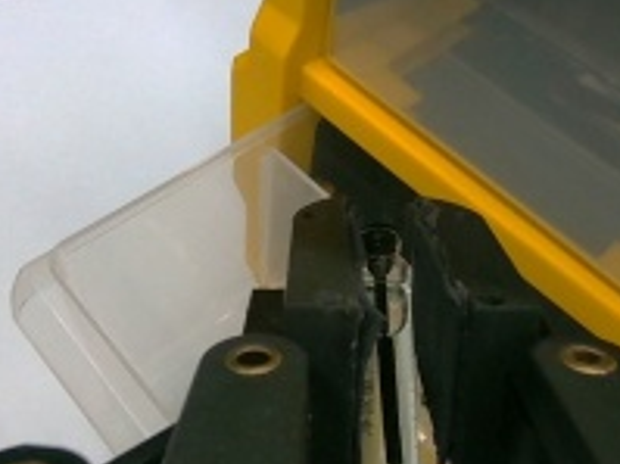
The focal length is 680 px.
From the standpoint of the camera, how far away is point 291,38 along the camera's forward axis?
17.6 cm

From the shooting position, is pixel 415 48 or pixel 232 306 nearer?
pixel 415 48

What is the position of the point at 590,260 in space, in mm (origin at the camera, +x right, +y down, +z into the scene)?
(62, 6, 149)

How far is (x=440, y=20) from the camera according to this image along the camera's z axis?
0.148 metres

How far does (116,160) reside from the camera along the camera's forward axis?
0.319 meters

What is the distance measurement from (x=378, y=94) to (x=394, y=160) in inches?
0.69

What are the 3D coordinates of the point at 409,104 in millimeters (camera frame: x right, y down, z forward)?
(25, -32, 168)

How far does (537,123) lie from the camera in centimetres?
14.3

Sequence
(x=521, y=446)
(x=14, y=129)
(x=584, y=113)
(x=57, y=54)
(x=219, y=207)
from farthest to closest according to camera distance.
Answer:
(x=57, y=54) > (x=14, y=129) > (x=219, y=207) > (x=584, y=113) > (x=521, y=446)

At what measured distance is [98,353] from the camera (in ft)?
0.482

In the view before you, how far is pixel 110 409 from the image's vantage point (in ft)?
0.472

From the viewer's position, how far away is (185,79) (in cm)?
35.8

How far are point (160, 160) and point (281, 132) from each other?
0.471 ft

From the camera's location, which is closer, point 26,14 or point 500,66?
point 500,66

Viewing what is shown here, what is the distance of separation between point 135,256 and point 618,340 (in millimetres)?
122

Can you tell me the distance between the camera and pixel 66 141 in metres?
0.324

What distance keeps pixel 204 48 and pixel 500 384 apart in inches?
13.07

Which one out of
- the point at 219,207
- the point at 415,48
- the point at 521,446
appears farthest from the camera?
the point at 219,207

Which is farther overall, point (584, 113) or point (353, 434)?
point (584, 113)

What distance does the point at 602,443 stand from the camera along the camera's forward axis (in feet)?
0.186

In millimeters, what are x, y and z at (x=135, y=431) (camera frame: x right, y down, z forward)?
(-35, 40, 139)

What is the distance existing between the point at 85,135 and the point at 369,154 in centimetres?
19.2
